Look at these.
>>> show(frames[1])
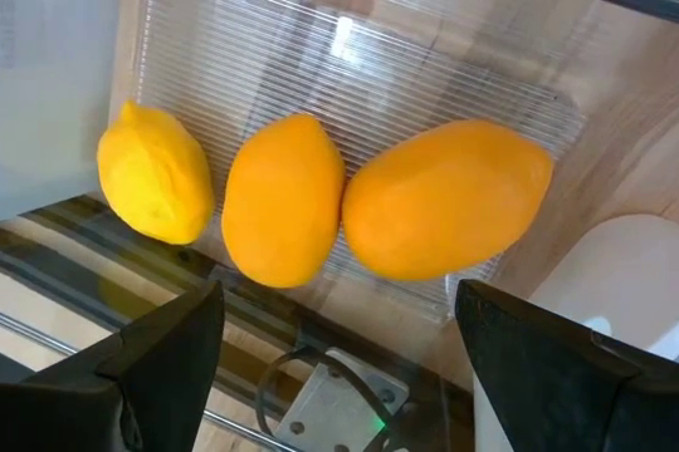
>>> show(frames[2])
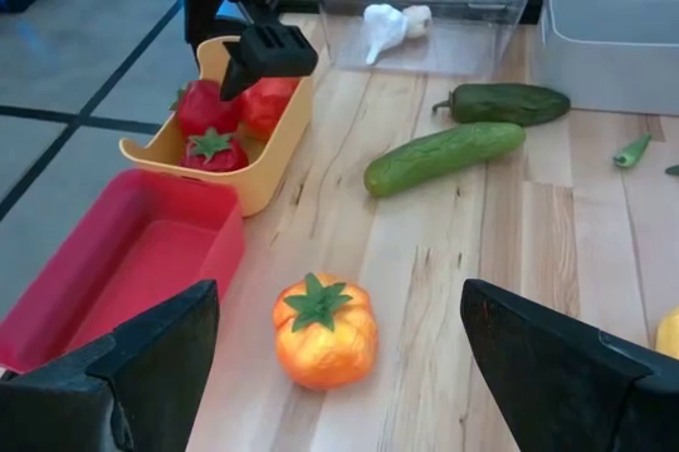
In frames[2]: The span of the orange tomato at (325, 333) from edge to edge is 6.9 cm.
